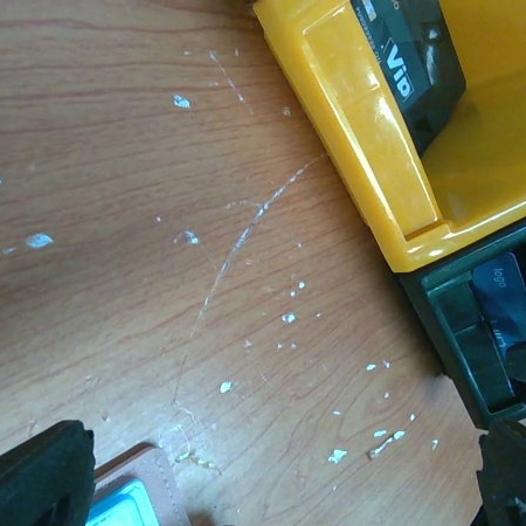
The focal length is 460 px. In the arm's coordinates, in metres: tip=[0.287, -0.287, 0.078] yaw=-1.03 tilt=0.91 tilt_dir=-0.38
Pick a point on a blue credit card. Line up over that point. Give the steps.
Blue credit card: pixel (500, 291)
Where the gripper would land: (132, 404)
Offset right in the image ≈ 0.158 m
Offset up in the image ≈ 0.038 m
Image right, in the arm's axes = (cos(yaw), sin(yaw)) = (cos(-1.03), sin(-1.03)) = (0.515, -0.857)
Image up, in the arm's axes = (-sin(yaw), cos(yaw)) = (0.857, 0.515)
Move = offset right × image right + offset up × image up = 0.158 × (0.515, -0.857) + 0.038 × (0.857, 0.515) = (0.114, -0.116) m
New position = tip + move = (0.287, -0.287) + (0.114, -0.116) = (0.401, -0.403) m
Distance to move = √(0.114² + (-0.116)²) = 0.163 m
Lined up to begin with (within 0.02 m)? 0.163 ≥ 0.02, so no
